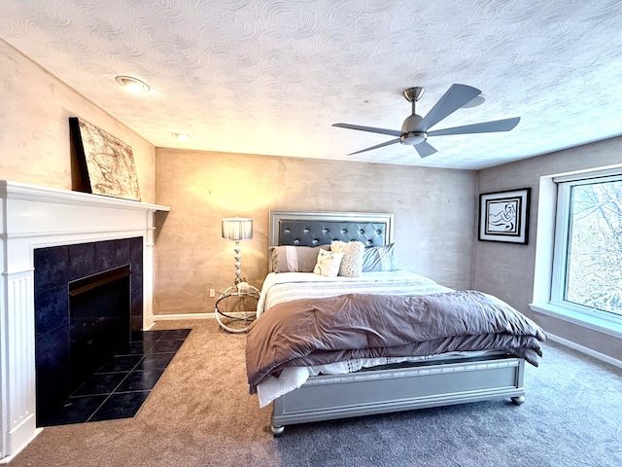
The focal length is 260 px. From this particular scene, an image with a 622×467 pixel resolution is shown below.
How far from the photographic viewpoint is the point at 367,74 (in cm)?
161

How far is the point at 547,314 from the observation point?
3.22 m

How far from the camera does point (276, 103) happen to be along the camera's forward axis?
205 centimetres

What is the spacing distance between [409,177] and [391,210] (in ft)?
2.00

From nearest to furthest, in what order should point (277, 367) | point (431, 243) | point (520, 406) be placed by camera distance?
point (277, 367) → point (520, 406) → point (431, 243)

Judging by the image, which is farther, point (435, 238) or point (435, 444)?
point (435, 238)

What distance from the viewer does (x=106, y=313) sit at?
2.55 m

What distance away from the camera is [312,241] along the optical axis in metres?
3.74

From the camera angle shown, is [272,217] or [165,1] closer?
[165,1]

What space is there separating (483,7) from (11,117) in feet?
8.26

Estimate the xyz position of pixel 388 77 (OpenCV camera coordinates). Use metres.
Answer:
(0.49, -1.00, 1.64)

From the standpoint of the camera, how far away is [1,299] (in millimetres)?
1395

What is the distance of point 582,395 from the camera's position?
6.91ft

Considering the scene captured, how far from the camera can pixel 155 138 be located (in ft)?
9.99

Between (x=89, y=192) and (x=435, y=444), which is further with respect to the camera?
(x=89, y=192)

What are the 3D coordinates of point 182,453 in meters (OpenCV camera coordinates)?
(-0.76, 1.29, 1.51)

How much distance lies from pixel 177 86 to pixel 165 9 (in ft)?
2.40

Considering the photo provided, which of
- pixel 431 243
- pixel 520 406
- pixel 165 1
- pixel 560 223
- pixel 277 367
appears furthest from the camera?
pixel 431 243

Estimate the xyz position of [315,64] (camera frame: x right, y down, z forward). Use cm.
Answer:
(3, -101, 153)

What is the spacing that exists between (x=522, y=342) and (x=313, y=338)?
1.60 metres

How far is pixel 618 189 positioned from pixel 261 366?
4.03 m

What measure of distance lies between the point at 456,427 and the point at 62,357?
9.26 ft

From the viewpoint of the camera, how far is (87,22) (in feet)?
4.07
